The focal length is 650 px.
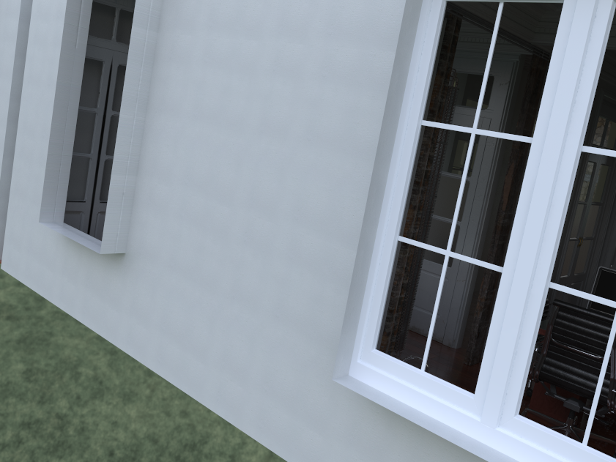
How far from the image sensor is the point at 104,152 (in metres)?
6.22

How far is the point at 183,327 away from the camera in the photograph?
4.29 metres

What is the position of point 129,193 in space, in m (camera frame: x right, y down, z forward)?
(-1.28, -0.27, 4.64)

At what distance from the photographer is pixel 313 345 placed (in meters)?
3.54

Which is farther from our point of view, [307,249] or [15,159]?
[15,159]

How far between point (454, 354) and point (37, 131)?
13.9ft

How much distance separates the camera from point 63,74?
5032 mm

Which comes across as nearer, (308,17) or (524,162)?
(308,17)

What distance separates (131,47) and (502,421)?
329 cm

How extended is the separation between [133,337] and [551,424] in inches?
123

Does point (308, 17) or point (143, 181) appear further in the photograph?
point (143, 181)

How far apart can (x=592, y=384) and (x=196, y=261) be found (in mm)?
2663

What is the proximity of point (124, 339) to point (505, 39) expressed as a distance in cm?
360

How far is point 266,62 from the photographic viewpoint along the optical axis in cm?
376

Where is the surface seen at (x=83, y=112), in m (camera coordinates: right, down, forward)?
(-2.20, -1.17, 6.34)

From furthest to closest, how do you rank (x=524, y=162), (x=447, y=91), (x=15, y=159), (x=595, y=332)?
(x=15, y=159)
(x=524, y=162)
(x=447, y=91)
(x=595, y=332)

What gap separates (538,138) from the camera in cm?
258

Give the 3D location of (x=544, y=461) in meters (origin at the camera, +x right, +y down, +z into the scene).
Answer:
(0.92, 0.90, 2.56)

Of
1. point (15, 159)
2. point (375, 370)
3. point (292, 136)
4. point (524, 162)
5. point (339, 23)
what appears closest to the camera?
point (375, 370)

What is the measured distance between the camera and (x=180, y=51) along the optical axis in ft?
14.1

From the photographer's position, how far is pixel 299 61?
11.8 ft

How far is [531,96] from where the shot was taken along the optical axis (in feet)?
17.7

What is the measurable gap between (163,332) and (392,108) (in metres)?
2.38
